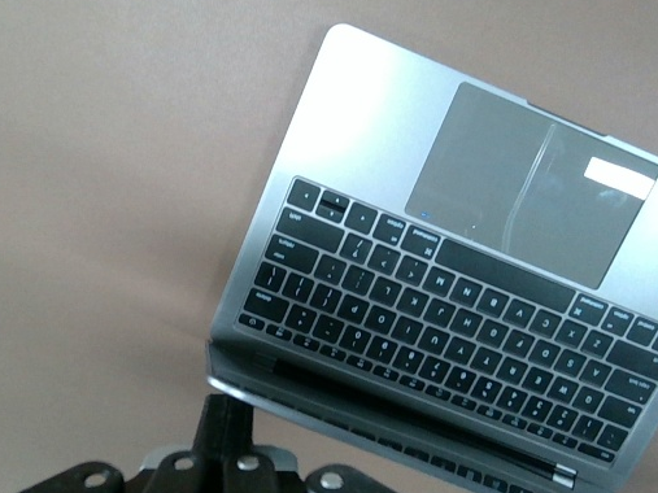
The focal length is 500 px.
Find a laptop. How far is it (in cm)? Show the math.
Pixel: (444, 301)
Opposite edges: (402, 462), (542, 109)
Size in pixels = √((542 - 402)² + (462 - 109)²) = 380 px
Physical size ≈ 22.7 cm
Depth = focal length × physical size / size in pixels = 500 × 22.7 / 380 = 29.9 cm
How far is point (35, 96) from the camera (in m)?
0.306
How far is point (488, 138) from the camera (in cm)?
30.0
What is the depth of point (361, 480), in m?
0.110
